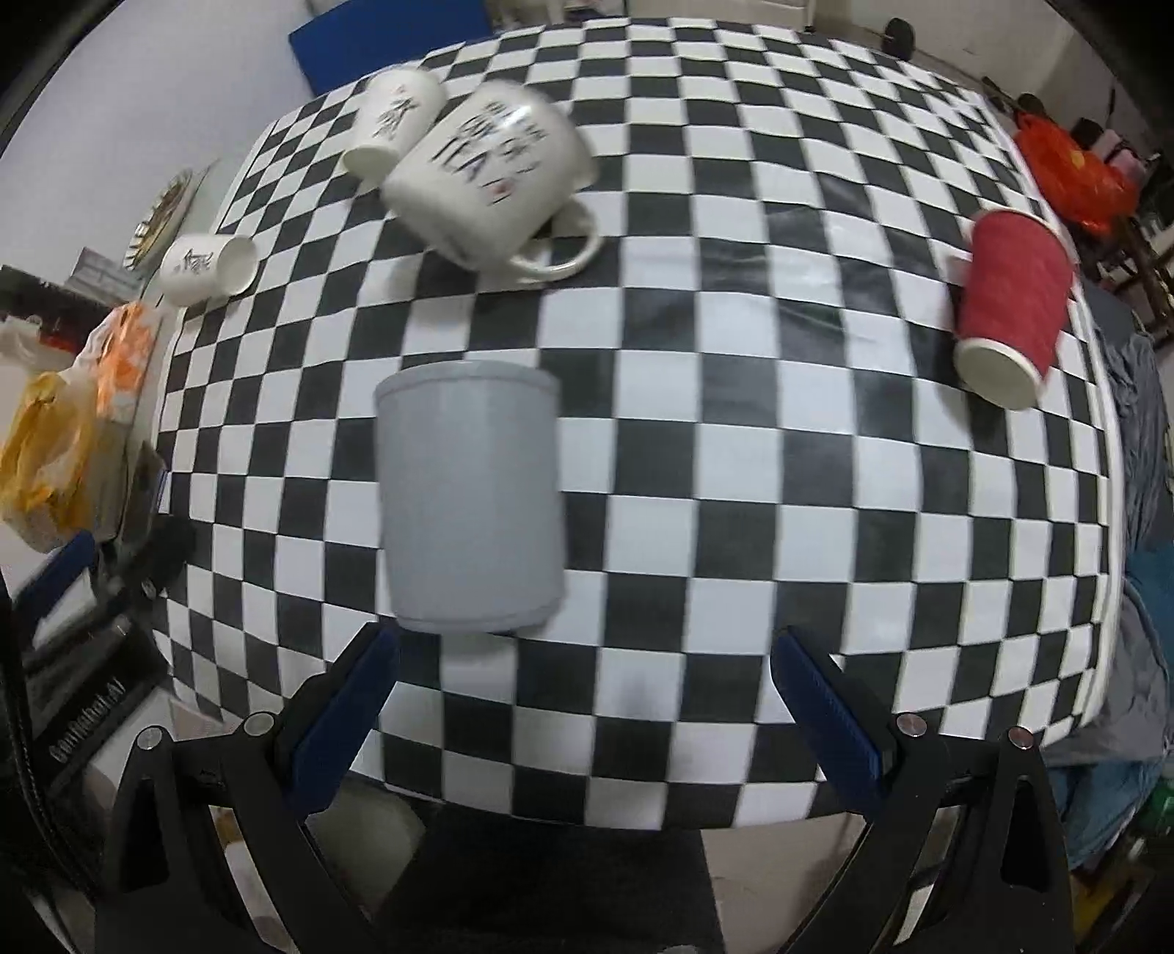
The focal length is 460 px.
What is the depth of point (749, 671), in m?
0.21
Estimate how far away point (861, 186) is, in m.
0.22
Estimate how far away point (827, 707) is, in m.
0.08
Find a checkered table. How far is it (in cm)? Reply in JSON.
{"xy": [734, 412], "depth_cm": 22.6}
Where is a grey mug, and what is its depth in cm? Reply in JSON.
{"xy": [470, 507], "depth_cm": 16.0}
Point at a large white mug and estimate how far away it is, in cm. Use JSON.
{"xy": [492, 177], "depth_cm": 17.5}
